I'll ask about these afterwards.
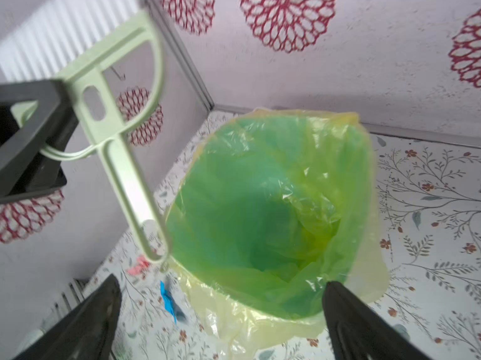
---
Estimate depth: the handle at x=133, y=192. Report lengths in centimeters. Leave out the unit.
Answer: 12.5
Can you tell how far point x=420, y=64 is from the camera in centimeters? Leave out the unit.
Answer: 41.0
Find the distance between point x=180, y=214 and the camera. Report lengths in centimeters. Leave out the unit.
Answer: 27.4
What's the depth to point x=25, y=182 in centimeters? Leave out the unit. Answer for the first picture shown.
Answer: 14.0
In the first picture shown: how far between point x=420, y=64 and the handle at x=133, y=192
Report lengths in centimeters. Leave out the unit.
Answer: 53.0
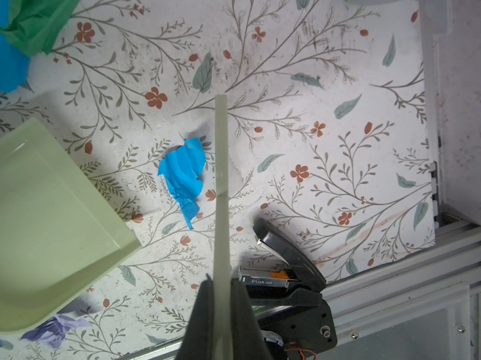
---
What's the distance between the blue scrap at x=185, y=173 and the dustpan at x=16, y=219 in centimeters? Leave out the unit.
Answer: 14.8
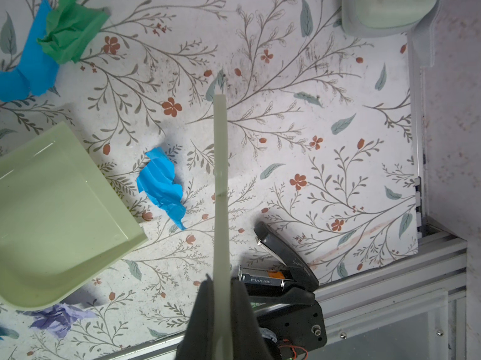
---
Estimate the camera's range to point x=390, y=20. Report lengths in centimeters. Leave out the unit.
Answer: 19.0
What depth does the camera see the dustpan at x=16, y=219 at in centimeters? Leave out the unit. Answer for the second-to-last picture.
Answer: 16.5
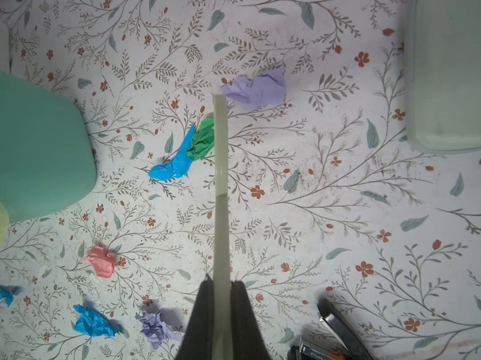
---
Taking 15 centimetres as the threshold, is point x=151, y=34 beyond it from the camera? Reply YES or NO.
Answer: YES
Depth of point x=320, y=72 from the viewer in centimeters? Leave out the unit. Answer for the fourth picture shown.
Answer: 28.5
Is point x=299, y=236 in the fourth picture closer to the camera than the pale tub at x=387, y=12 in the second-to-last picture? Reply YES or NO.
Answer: NO
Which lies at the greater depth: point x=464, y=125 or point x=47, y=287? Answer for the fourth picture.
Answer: point x=47, y=287
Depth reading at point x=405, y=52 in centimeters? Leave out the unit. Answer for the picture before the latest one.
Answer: 23.9
